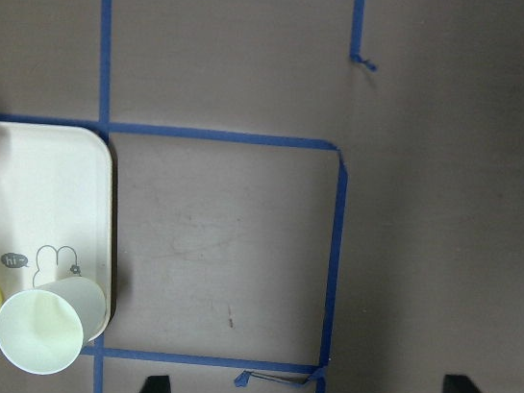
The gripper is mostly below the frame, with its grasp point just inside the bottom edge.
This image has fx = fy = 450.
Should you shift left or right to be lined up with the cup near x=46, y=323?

left

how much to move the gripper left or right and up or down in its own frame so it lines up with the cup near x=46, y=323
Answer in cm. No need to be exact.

25 centimeters to the left; 8 centimeters down

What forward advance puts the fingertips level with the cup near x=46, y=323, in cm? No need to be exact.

roughly 28 centimeters

